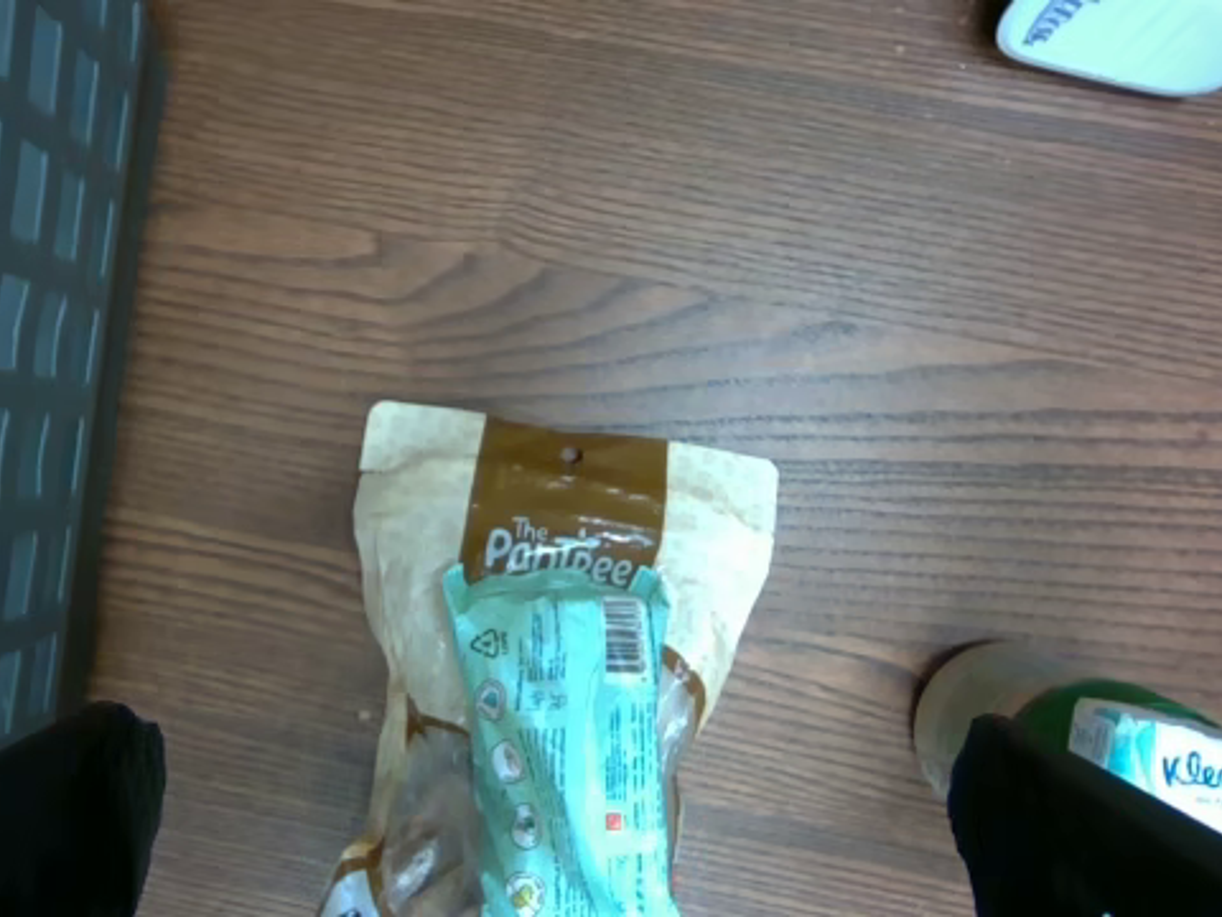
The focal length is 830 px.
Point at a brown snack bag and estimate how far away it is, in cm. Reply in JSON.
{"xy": [502, 497], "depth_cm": 29.2}
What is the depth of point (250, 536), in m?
0.317
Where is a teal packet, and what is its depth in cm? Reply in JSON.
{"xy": [558, 635], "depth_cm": 26.5}
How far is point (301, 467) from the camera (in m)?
0.317
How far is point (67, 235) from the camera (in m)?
0.244
